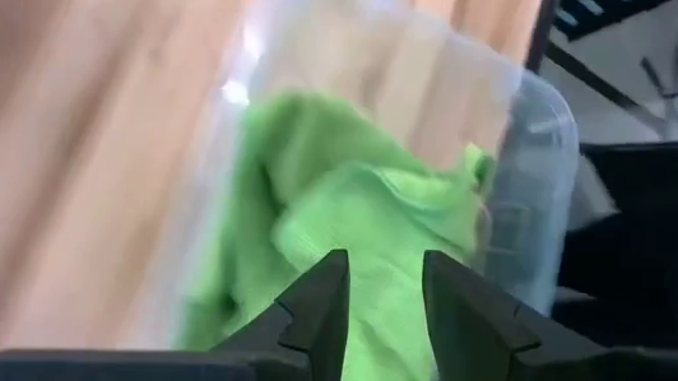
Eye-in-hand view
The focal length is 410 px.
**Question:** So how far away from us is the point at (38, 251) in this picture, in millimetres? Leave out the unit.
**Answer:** 264

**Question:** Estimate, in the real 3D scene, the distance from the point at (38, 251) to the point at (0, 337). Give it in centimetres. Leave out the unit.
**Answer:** 5.5

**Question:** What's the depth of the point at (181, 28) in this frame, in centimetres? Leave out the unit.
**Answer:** 30.0

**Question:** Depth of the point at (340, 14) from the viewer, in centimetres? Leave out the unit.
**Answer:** 34.6

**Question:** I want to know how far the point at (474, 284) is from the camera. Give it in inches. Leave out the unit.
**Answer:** 3.2

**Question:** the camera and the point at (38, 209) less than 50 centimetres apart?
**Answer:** yes

